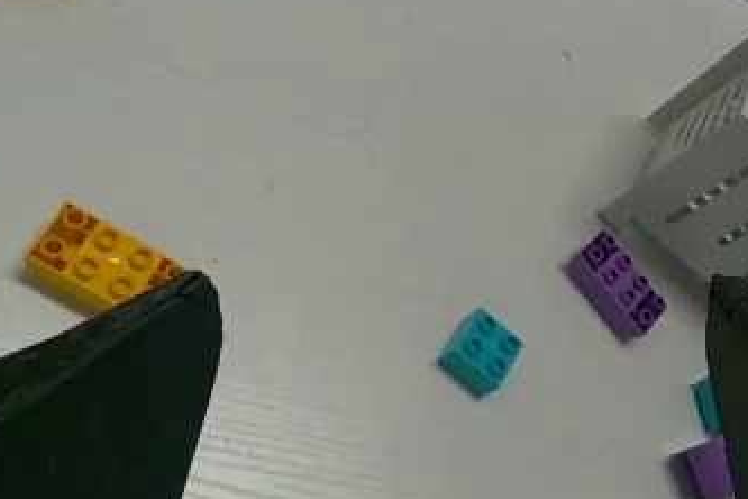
[request] Would a rule saying the gripper must be to the left of the purple brick at (704, 461), in the camera's view, be satisfied?
[reply] Yes.
[request] Which vertical edge of the frame is the closest one to the purple brick at (704, 461), right or left?
[reply] Right.
[request] Reading the image line by line, starting at the top like a page of text, which of the purple lego at (605, 275) or the purple brick at (704, 461) comes earlier?
[reply] The purple lego.
